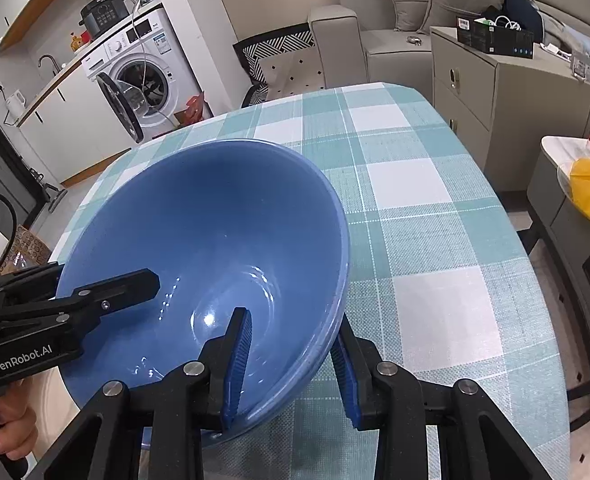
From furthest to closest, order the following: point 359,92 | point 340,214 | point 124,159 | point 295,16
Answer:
point 295,16
point 124,159
point 359,92
point 340,214

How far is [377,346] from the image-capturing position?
17.5 cm

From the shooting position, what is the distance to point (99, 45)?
94.0 cm

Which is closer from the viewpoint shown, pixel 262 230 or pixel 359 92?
pixel 262 230

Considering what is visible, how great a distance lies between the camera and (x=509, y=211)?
69.6 cm

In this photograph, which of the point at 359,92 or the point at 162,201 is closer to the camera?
the point at 162,201

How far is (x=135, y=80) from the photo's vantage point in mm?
1150

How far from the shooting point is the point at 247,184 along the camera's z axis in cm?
17.3

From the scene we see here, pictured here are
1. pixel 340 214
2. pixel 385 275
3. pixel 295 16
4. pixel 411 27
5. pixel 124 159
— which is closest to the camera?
pixel 340 214

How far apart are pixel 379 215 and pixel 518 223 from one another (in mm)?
752

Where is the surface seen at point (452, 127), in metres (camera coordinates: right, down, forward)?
(0.498, -0.357, 0.719)

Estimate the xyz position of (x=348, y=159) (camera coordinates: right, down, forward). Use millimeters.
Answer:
(62, -93, 309)

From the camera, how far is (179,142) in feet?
1.564

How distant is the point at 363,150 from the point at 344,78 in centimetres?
88.8

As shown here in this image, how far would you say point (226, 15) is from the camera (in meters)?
1.282

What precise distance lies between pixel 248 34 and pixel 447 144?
5.781ft

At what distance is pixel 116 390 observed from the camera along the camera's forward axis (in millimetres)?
59

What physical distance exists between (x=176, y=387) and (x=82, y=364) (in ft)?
0.327

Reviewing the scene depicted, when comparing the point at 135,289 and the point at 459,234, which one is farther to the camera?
the point at 459,234

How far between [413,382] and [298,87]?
1.927 metres

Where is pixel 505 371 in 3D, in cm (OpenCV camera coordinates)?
(14.7, 8.8, 13.3)

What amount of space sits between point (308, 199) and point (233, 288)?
3.54 inches

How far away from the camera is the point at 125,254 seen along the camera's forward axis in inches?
6.58
